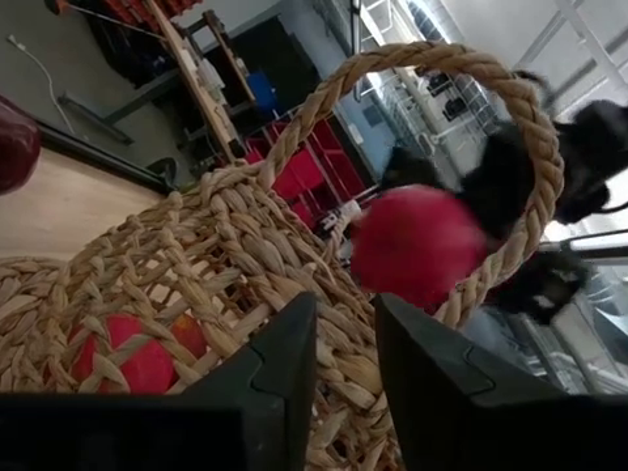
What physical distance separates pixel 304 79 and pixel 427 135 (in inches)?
51.15

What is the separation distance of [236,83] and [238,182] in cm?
396.8

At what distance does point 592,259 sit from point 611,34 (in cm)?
116.8

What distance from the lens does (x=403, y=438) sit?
84mm

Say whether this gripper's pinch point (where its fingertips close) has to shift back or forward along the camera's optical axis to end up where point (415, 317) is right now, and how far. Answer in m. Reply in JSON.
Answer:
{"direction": "back", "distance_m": 0.021}

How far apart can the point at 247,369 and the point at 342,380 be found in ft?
0.335

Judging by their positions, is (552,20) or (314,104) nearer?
(314,104)

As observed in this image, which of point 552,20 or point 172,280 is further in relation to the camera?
point 552,20

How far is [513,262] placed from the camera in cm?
17.5

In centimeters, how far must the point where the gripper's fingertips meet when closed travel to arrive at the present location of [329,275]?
7.3

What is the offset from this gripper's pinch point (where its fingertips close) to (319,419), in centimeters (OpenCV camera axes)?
(-0.7, 4.8, 4.7)

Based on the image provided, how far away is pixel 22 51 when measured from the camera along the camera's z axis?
220.7cm

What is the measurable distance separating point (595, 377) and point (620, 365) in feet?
1.007

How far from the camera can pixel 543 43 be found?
2600mm

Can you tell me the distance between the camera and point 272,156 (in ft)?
0.694

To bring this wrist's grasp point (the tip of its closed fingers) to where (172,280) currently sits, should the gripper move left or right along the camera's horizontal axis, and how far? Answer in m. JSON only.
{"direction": "left", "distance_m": 0.071}

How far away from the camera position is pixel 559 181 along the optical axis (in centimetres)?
17.5

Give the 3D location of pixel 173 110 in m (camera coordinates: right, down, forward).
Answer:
(-1.071, -0.949, 3.214)

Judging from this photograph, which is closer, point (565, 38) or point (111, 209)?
point (111, 209)

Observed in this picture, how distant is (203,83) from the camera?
246.1 cm

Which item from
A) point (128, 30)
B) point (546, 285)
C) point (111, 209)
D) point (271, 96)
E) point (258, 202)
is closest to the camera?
point (258, 202)

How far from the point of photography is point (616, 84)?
2.111m

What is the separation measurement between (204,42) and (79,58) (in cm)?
135.4

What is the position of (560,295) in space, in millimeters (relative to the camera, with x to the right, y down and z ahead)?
(180, 44, 308)

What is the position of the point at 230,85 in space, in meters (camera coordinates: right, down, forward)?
(-0.765, -1.373, 3.886)

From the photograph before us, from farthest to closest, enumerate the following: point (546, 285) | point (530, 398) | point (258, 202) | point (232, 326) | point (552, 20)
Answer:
point (552, 20) → point (546, 285) → point (258, 202) → point (232, 326) → point (530, 398)

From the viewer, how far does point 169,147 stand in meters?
3.248
